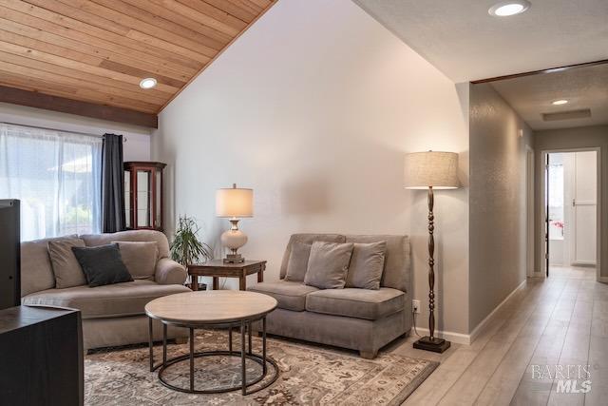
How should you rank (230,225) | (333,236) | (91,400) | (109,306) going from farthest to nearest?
(230,225)
(333,236)
(109,306)
(91,400)

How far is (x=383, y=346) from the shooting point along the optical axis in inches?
139

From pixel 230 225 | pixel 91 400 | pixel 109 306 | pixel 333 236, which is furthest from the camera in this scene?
pixel 230 225

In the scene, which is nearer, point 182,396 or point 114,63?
point 182,396

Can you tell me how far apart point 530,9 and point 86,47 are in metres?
3.91

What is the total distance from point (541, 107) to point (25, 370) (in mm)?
5939

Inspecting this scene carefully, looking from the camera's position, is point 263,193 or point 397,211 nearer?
point 397,211

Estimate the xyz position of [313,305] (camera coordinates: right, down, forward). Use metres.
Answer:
(0.07, 0.80, 3.60)

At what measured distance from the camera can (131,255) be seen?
4.30 meters

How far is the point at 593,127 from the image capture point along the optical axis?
6.71 metres

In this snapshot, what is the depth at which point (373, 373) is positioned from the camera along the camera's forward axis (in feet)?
10.1

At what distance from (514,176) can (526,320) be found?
1.96 m

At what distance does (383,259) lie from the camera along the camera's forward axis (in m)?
3.85

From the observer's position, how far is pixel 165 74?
536 centimetres

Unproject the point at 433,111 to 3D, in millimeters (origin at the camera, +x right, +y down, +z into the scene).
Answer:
(1089, -766, 3873)

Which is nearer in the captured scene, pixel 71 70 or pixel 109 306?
pixel 109 306

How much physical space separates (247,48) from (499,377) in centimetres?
408

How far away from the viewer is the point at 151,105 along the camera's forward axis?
231 inches

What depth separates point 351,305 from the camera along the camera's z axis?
3396 mm

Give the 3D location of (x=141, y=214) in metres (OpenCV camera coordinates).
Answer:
(-2.00, 0.14, 5.66)

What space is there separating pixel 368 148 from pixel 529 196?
4.02m

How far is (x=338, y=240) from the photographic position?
4199 millimetres

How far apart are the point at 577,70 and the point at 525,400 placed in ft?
9.49
